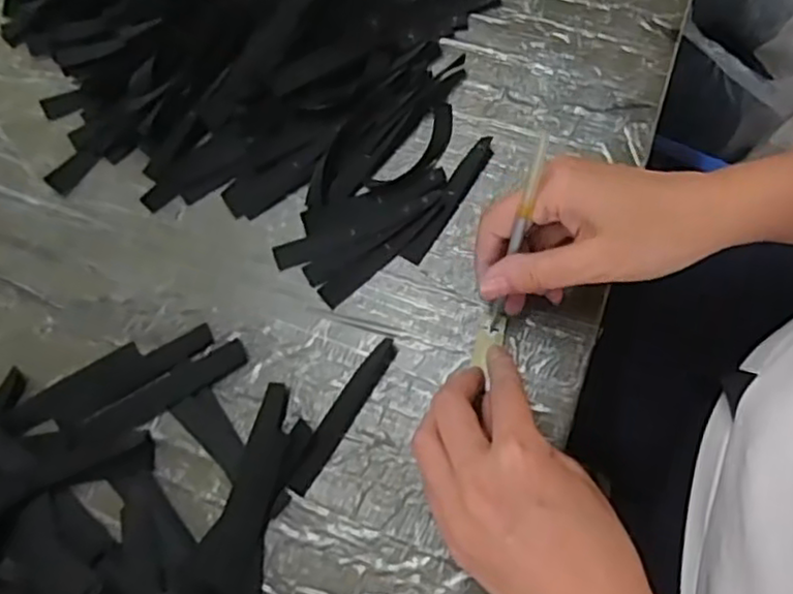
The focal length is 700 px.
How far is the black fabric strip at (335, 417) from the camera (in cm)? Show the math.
Edges: (390, 338), (291, 493)
Physical span ≈ 10.0 cm
Span in pixels = √((390 − 291)² + (493 − 338)²) = 184 px
Distance = focal length × physical span / span in pixels = 700 × 10.0 / 184 = 38.0 cm
